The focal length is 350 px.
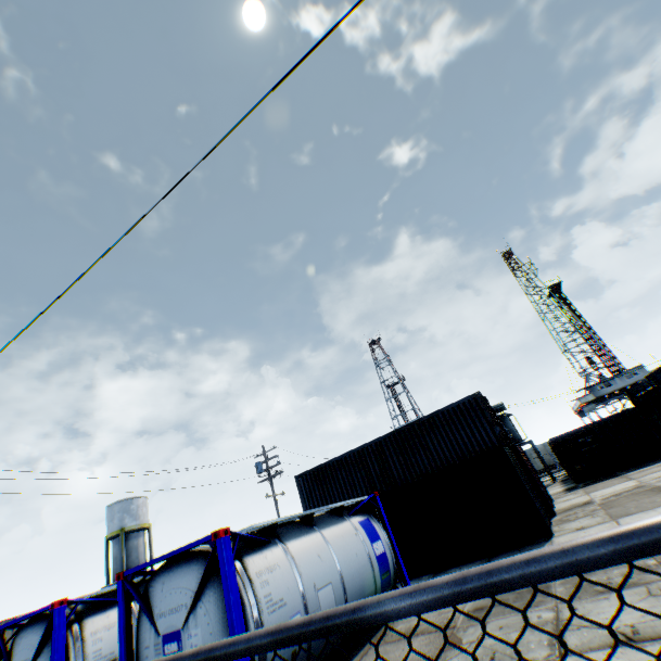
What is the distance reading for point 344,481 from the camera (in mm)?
19901

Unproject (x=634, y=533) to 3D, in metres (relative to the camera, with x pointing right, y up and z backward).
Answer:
(0.69, -0.46, -0.78)

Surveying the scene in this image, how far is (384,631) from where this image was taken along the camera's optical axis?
99 centimetres

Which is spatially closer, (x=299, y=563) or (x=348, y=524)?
(x=299, y=563)

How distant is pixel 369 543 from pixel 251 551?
4.34 m

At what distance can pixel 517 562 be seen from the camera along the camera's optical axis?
0.87 meters

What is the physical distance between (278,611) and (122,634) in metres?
3.04

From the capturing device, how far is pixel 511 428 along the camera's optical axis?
31.7 m

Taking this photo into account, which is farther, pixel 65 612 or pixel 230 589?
pixel 65 612

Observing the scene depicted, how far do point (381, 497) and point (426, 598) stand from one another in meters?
15.1

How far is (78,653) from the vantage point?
287 inches

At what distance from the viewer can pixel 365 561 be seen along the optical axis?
29.1ft

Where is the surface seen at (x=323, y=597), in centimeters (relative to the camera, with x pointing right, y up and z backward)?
(-14, -557, -703)

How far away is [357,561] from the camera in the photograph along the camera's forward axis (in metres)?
8.60

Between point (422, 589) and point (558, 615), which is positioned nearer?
point (422, 589)

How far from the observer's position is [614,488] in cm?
1569

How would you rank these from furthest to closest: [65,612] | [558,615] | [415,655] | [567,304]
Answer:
[567,304], [65,612], [415,655], [558,615]

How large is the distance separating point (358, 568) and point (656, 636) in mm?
5762

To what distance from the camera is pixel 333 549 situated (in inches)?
321

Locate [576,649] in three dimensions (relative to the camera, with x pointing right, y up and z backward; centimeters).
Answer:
(337, -441, -469)

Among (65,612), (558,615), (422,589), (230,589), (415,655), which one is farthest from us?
(65,612)

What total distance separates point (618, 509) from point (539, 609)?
313 inches

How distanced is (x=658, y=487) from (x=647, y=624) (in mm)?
11205
